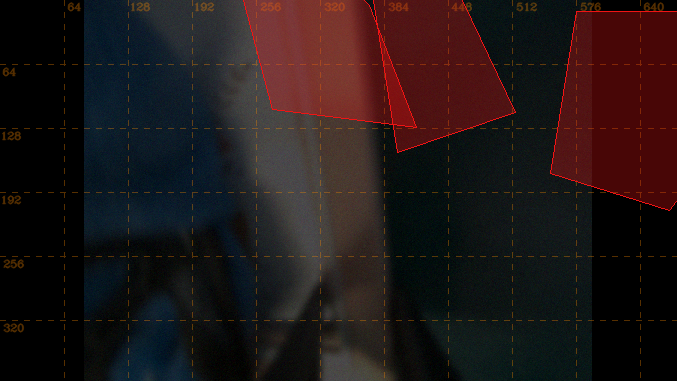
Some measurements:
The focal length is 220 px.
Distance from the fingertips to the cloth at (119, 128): 95 mm.
